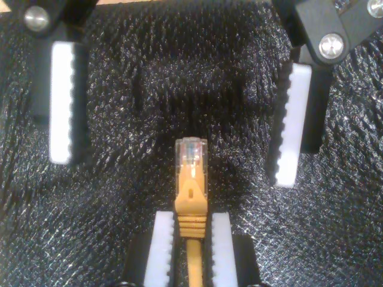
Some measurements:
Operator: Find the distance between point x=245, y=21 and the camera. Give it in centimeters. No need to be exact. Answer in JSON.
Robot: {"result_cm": 41}
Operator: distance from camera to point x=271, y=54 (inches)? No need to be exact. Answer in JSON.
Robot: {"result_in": 16}
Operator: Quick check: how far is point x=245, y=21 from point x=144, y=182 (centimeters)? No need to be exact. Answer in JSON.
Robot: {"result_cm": 21}
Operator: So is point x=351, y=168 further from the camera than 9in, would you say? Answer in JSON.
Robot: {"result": true}
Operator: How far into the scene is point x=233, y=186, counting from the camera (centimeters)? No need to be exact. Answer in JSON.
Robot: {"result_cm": 40}
